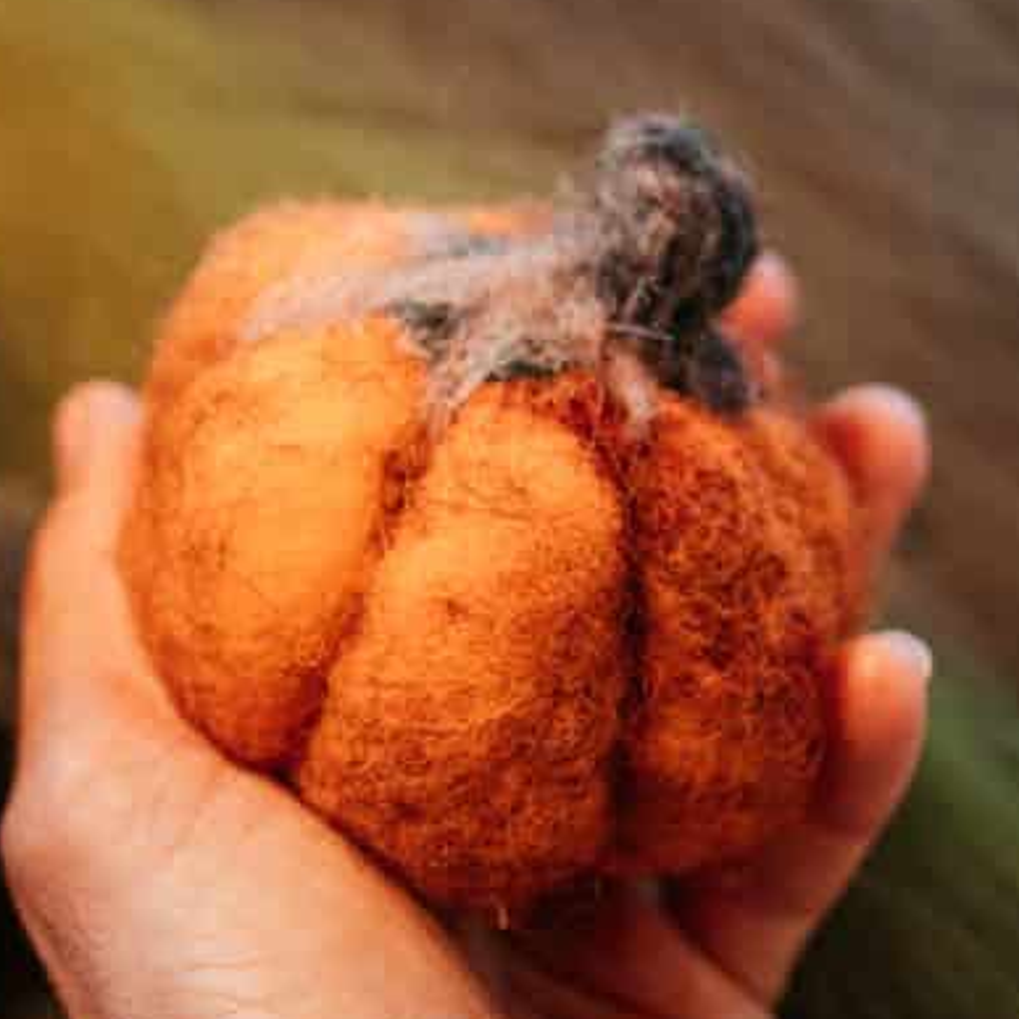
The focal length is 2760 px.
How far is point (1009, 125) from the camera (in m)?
0.465
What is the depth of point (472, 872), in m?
0.314
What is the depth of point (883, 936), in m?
0.392
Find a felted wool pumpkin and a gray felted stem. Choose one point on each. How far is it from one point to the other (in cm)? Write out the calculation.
Felted wool pumpkin: pixel (493, 530), depth ≈ 30.3 cm
Gray felted stem: pixel (670, 240), depth ≈ 31.4 cm
Gap across the image ≈ 3.8 cm
Depth gap = 31.4 - 30.3 = 1.1 cm
Straight-line distance = sqrt(gap across the image^2 + depth gap^2) = sqrt(3.8^2 + 1.1^2) = 4.0 cm
